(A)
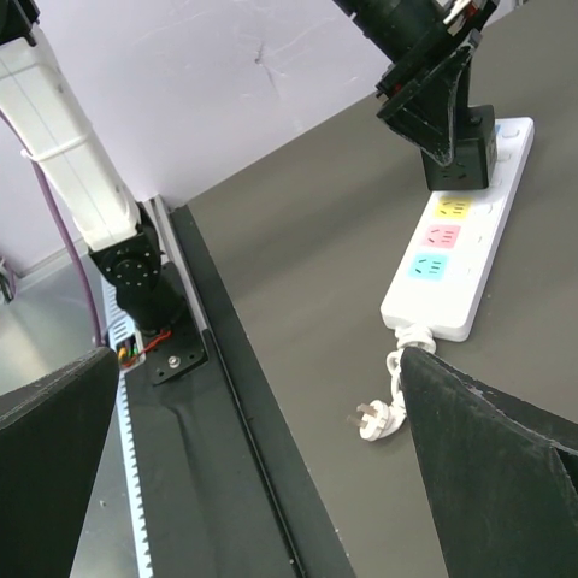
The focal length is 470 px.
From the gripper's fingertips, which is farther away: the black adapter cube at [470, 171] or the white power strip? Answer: The black adapter cube
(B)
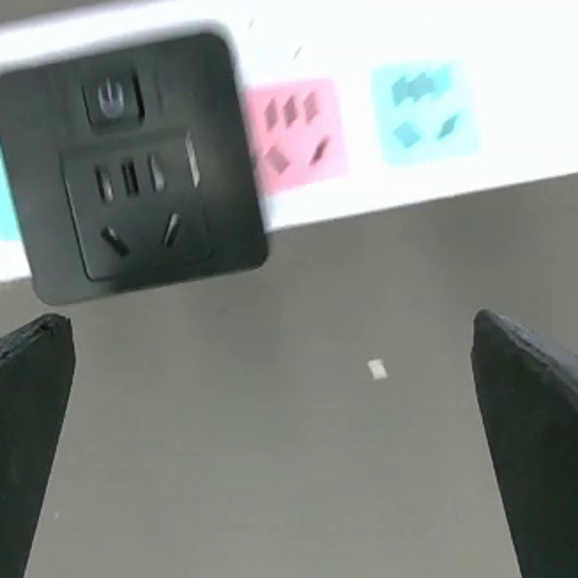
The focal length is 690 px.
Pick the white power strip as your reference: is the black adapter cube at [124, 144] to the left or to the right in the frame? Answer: Left
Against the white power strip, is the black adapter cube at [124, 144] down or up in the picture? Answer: Down
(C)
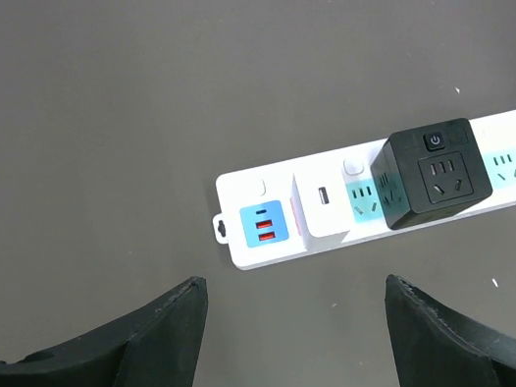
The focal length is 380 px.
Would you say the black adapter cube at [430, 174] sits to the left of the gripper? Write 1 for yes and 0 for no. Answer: 0
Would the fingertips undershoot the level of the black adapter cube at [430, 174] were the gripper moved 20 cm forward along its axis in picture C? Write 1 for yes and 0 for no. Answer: 0
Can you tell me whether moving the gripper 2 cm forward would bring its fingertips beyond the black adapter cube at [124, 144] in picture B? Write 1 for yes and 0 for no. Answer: 0
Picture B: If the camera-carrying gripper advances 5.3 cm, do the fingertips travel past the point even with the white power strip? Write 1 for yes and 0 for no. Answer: 0
